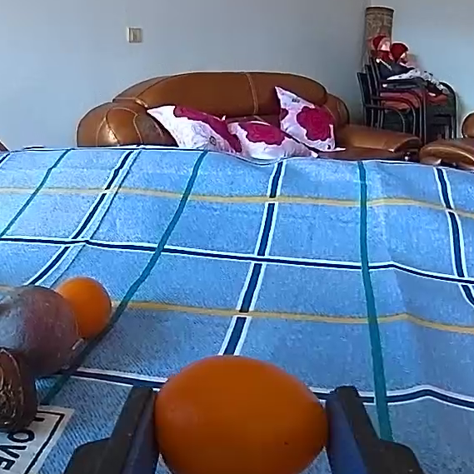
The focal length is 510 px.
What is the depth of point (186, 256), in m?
0.380
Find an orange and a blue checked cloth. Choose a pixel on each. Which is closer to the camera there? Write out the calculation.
Orange: pixel (240, 424), depth ≈ 10.4 cm
Blue checked cloth: pixel (466, 376), depth ≈ 24.4 cm
Depths: 10.4 < 24.4
Closer to the camera: orange
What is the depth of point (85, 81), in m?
2.571
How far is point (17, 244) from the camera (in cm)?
40.7
